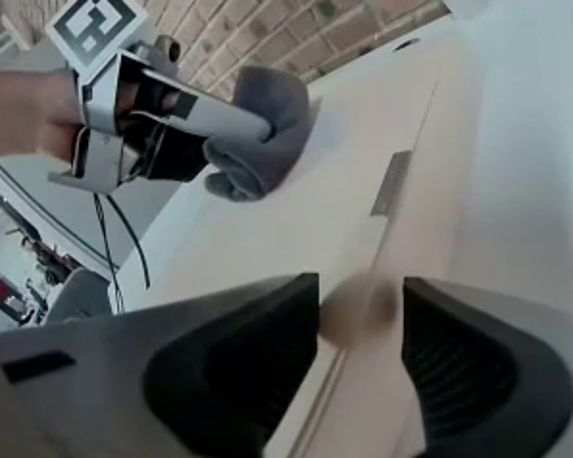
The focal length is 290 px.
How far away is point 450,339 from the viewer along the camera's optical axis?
0.07 metres

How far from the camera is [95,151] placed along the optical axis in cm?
20.9

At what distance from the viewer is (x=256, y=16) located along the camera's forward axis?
1.688 ft

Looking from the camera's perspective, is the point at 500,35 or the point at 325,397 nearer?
the point at 325,397

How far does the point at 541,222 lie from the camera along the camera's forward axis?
121 mm

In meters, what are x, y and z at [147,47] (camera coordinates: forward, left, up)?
(0.190, 0.114, 0.128)

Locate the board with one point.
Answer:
[325, 229]

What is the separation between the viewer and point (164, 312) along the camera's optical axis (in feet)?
0.27

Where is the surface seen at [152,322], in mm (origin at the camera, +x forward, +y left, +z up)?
(76, 34, -24)

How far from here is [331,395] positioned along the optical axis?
0.11 meters

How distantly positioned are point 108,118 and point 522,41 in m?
0.36

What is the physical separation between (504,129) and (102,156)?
0.30 metres

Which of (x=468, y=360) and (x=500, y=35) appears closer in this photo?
(x=468, y=360)

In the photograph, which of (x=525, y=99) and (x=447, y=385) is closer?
(x=447, y=385)

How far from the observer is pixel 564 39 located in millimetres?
136

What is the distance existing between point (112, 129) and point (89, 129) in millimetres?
26

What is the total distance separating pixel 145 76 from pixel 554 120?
291 millimetres

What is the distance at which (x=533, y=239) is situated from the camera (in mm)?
122
